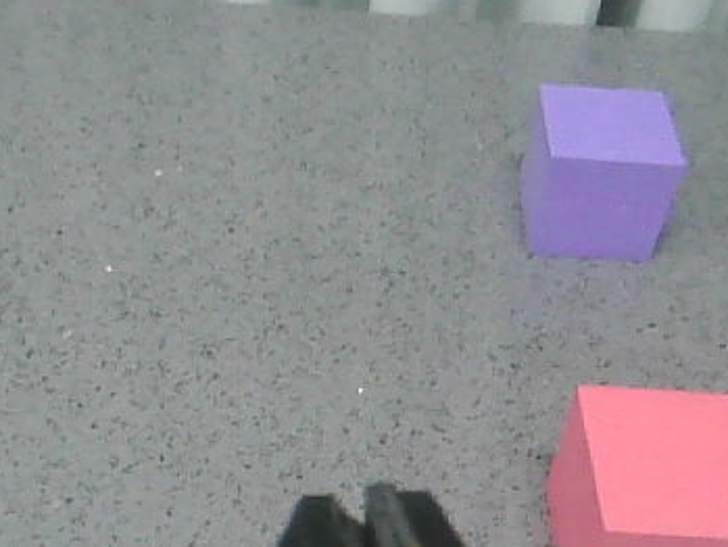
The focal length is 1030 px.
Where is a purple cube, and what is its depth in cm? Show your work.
Pixel: (601, 168)
Endpoints: (598, 256), (608, 91)
Span in the image = √((608 - 598)² + (256 - 91)²) = 165 px
Real span ≈ 7.7 cm
Depth = focal length · real span / span in the image = 1030 · 7.7 / 165 = 48.1 cm
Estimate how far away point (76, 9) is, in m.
0.62
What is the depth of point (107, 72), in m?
0.58
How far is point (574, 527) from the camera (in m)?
0.36
